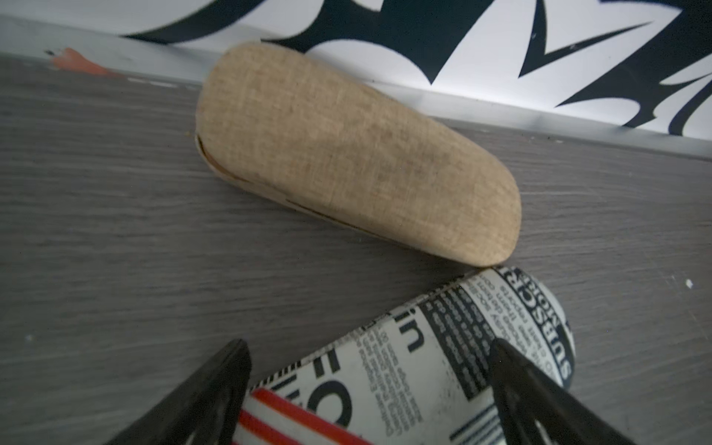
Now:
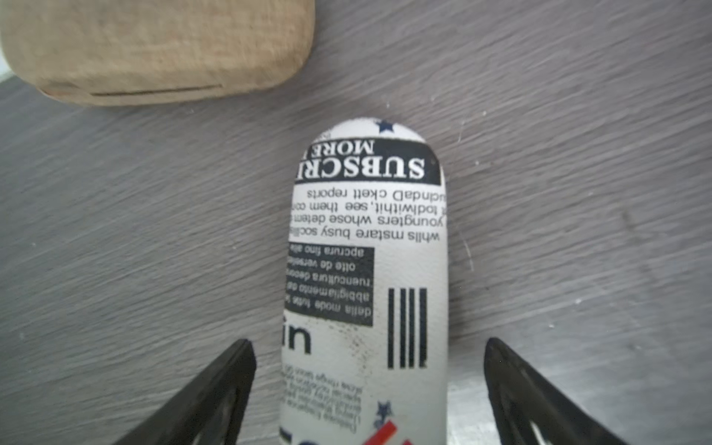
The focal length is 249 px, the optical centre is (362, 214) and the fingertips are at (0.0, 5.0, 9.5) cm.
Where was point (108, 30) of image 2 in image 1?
[384, 186]
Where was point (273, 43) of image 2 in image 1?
[502, 255]
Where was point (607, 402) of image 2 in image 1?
out of view
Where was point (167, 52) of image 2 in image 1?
[430, 230]
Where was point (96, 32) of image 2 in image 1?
[371, 182]
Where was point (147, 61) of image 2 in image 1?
[407, 227]
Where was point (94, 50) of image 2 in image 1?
[359, 194]
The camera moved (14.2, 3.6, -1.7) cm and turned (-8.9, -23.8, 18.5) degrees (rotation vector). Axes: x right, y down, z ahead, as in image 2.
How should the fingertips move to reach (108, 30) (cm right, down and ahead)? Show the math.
In image 1: (384, 186)
Lens distortion: small
Corrected for the turn = (384, 186) rotated by (8.9, 23.8, -18.5) degrees = (481, 114)
Parallax in x = 481 − 108 = 373 px
Pixels from centre = 481 − 362 = 119 px
Depth = (focal length × move right − pixels from centre × move ahead) / parallax = (249 × 14.2 − 119 × (-1.7)) / 373 = (3535.8 − (-202.3)) / 373 = 3738.1 / 373 = 10.0 cm
Right of the camera ≈ -10.3 cm
Down from the camera ≈ -6.9 cm
Offset = (right, down, depth) − fingertips = (-10.3, -6.9, 10.0) − (0.0, 5.0, 9.5) = (-10.3, -11.9, 0.5) cm
Would the fingertips close on that exact spot? no
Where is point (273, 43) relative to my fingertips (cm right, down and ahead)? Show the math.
In image 1: (502, 255)
Lens distortion: small
Corrected for the turn = (502, 255) rotated by (8.9, 23.8, -18.5) degrees = (695, 136)
Parallax in x = 695 − 273 = 422 px
Pixels from centre = 695 − 362 = 333 px
Depth = (focal length × move right − pixels from centre × move ahead) / parallax = (249 × 14.2 − 333 × (-1.7)) / 422 = (3535.8 − (-566.1)) / 422 = 4101.9 / 422 = 9.7 cm
Right of the camera ≈ -3.5 cm
Down from the camera ≈ -6.2 cm
Offset = (right, down, depth) − fingertips = (-3.5, -6.2, 9.7) − (0.0, 5.0, 9.5) = (-3.5, -11.2, 0.2) cm
Would the fingertips close on that exact spot? no
